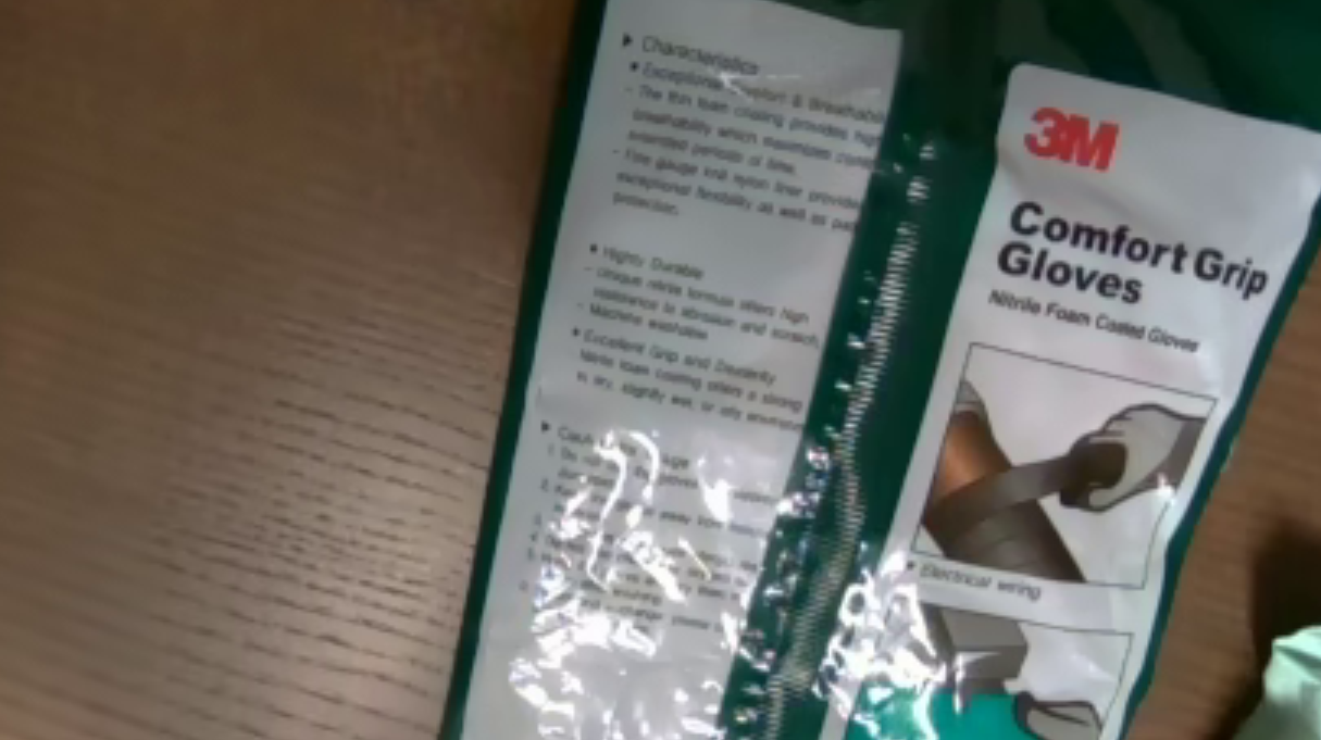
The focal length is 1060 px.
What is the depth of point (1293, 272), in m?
0.187
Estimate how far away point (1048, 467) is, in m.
0.190
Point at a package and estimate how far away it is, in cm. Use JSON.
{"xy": [963, 132], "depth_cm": 17.8}
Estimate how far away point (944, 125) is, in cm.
17.8
